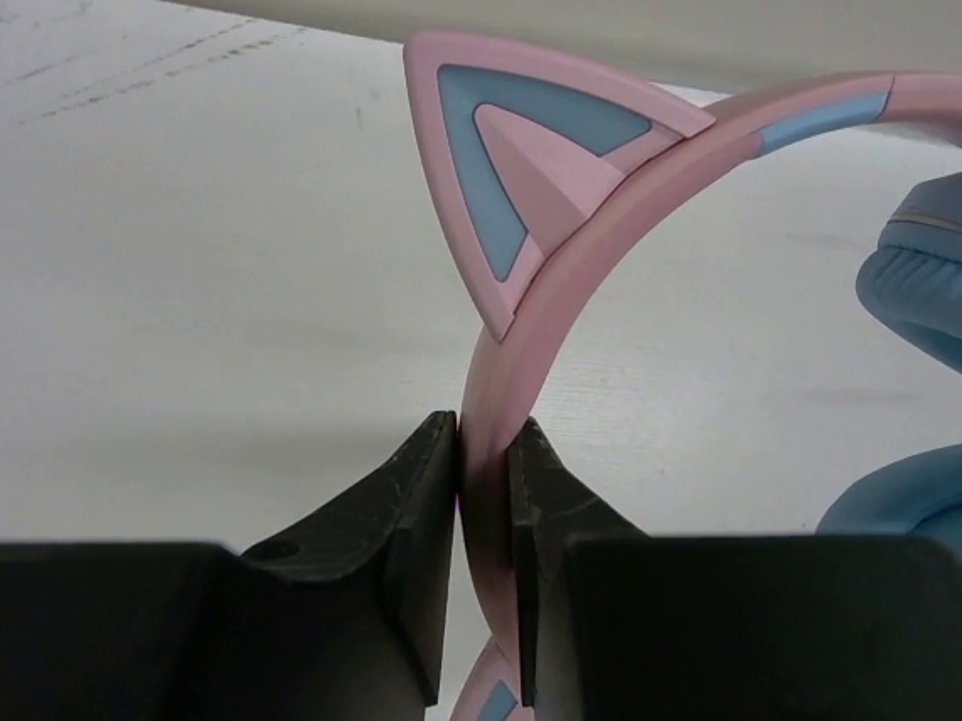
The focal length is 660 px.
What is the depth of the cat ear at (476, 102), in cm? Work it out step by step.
True size ≈ 4.3 cm
Edge pixels: (412, 39), (590, 215)
Size in the image = √((590 - 412)² + (215 - 39)²) = 250 px
Distance = focal length × true size / size in the image = 660 × 4.3 / 250 = 11.4 cm
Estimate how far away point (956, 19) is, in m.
0.486
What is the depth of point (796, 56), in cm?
53.0
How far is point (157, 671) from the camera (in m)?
0.030
